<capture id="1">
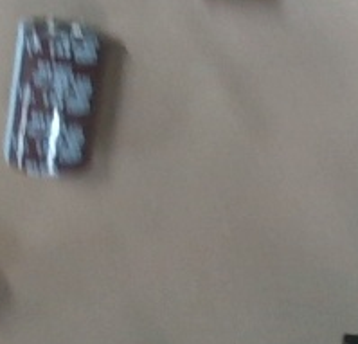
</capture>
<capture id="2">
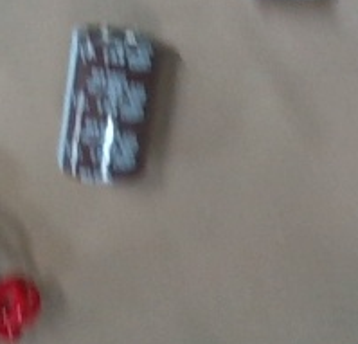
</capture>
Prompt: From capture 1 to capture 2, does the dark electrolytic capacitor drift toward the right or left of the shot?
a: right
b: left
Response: a

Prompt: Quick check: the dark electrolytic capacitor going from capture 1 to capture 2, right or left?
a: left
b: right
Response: b

